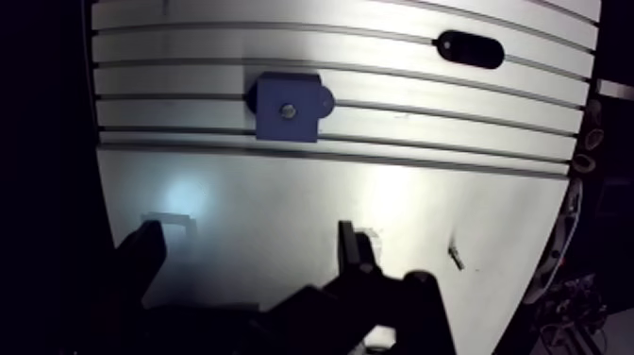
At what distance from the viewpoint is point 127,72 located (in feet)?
1.48

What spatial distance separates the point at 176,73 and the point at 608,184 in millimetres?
2313

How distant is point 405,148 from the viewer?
51.2cm

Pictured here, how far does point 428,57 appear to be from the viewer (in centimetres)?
45.4

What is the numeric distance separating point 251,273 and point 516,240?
1.547ft

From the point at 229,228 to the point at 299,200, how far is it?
0.390ft

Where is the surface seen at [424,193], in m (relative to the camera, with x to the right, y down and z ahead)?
(0.167, 0.009, 0.529)

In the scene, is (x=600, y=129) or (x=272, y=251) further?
(x=600, y=129)

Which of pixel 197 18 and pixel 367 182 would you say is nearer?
pixel 197 18

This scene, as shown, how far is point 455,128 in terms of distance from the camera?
0.50m

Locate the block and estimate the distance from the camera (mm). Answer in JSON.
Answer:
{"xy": [289, 107], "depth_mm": 415}

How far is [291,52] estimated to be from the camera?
451mm

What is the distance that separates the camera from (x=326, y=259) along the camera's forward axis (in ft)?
1.90

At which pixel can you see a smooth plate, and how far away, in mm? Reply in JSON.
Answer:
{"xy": [283, 199], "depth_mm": 533}

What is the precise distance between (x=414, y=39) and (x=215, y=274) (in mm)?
484

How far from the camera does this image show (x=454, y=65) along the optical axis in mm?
458

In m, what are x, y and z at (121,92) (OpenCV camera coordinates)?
(-0.282, -0.138, 0.464)

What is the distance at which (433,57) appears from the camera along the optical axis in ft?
1.49
